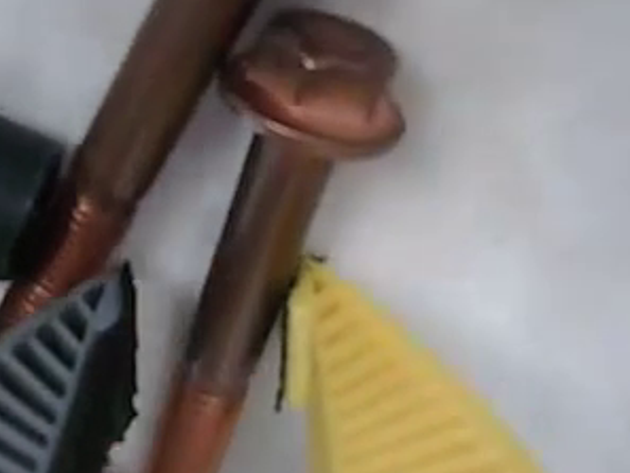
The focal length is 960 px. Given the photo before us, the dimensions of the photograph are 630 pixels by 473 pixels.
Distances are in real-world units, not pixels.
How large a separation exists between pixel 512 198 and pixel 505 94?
1.4 cm

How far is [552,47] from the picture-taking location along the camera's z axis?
122mm

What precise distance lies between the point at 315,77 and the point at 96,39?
31mm

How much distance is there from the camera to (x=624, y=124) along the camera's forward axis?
125 mm

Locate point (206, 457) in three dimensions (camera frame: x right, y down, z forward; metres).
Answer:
(-0.016, 0.032, 0.141)

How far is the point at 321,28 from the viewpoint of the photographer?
11.3cm

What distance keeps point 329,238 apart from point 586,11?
0.044 m

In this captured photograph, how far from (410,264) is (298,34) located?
0.039m

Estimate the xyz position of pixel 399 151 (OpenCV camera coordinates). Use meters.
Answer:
(0.011, -0.011, 0.128)

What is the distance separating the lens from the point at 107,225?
0.409 feet

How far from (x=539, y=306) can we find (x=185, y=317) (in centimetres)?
4.9

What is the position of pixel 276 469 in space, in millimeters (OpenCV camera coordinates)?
(-6, 36, 151)

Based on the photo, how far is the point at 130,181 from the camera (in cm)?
12.2

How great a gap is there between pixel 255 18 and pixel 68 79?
27 millimetres

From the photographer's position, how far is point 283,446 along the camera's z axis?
0.149m

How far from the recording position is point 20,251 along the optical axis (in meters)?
0.123

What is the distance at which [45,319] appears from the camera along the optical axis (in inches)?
4.39

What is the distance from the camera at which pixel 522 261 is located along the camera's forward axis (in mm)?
135
